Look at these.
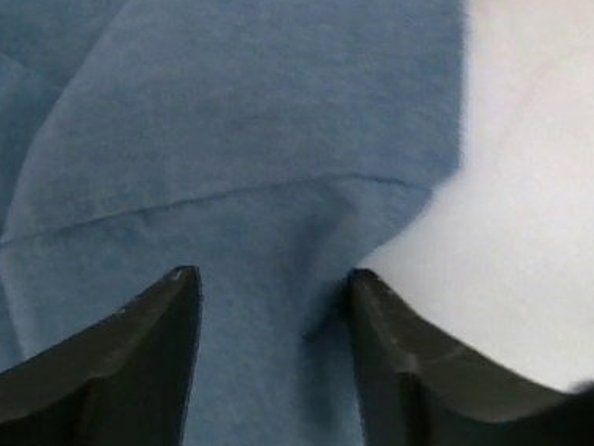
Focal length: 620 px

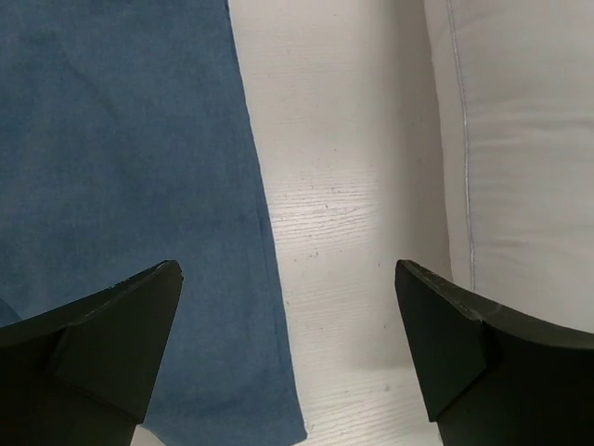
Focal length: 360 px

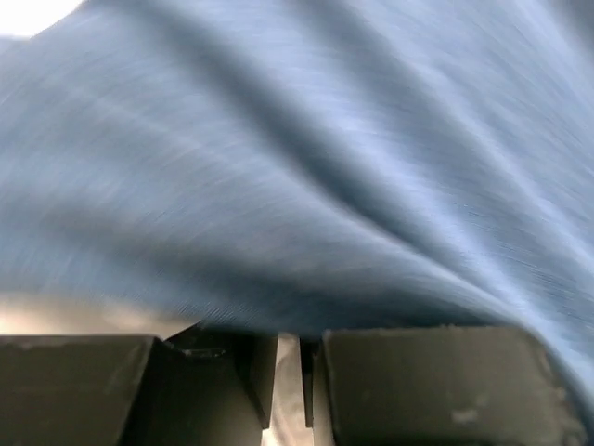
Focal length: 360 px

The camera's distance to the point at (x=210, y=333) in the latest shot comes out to 77 millimetres.
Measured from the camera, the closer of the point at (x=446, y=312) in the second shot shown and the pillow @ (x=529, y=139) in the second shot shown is the point at (x=446, y=312) in the second shot shown.
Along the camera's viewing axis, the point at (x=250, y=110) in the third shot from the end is 189 millimetres out.
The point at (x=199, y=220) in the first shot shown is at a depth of 185 millimetres.
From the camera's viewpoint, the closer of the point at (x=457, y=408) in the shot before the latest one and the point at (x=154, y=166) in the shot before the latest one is the point at (x=457, y=408) in the shot before the latest one.
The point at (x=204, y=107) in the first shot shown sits 189 millimetres from the camera.
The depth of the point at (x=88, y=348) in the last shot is 34 millimetres.
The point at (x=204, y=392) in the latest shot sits 54 millimetres from the camera.
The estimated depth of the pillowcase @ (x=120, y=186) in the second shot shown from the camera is 335 millimetres.
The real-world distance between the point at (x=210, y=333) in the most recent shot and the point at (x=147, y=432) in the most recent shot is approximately 40 millimetres.
